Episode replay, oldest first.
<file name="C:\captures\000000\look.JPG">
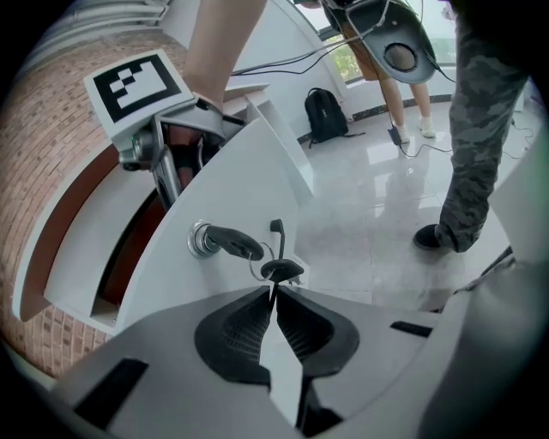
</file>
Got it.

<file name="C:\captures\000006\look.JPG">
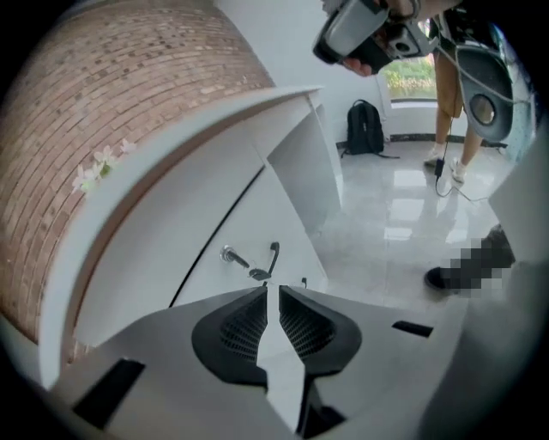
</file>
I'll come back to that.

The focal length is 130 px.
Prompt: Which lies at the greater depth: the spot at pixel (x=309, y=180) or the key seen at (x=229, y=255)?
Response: the spot at pixel (x=309, y=180)

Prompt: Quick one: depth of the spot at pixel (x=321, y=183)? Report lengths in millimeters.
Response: 793 mm

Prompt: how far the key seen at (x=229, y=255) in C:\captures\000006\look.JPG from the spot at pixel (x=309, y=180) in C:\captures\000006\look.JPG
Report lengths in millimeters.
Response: 770 mm

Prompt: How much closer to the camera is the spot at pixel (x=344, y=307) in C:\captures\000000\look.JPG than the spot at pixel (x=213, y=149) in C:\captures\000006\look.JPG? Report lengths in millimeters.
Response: 75 mm

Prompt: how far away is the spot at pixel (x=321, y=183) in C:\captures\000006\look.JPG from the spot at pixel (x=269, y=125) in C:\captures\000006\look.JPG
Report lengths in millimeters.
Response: 635 mm

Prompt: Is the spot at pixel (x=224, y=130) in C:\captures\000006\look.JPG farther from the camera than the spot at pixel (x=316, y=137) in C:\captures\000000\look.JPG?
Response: no

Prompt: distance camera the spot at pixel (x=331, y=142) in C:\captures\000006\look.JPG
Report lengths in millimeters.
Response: 804 mm

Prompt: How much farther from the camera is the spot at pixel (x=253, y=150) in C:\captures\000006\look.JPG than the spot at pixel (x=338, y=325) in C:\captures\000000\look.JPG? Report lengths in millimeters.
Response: 146 mm

